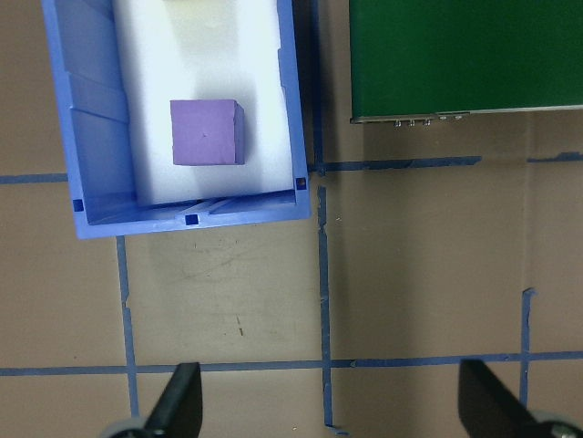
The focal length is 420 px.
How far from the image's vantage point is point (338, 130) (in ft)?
1.56

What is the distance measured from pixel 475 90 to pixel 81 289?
0.48m

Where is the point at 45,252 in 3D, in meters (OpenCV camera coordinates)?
(-0.299, 0.039, 0.503)

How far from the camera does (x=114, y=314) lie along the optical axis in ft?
1.68

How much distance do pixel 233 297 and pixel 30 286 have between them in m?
0.25

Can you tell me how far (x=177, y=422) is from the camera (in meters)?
0.11

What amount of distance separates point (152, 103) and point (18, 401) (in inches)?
16.31

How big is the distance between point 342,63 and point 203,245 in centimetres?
25.9

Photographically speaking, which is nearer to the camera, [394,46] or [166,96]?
[394,46]

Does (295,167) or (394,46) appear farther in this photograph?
(394,46)

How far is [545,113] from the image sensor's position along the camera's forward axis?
1.526 ft

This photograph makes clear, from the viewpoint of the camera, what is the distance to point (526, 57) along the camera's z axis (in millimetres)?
388

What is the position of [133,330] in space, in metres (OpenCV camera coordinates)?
(-0.197, 0.135, 0.513)

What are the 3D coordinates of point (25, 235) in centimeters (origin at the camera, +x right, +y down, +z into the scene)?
(-32.2, 2.0, 50.2)

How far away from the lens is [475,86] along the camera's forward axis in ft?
1.28

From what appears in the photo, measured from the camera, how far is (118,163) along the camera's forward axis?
0.42 m

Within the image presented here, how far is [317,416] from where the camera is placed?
20.42 inches

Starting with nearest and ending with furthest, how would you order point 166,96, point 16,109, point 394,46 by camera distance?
point 394,46
point 166,96
point 16,109

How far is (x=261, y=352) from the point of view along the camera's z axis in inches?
20.11

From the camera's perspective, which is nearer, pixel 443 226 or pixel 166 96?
pixel 166 96

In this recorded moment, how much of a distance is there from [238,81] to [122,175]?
15.1 centimetres

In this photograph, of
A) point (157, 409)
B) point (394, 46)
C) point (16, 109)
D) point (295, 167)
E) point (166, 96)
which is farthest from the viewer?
point (16, 109)

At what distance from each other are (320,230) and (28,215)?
34.5 cm
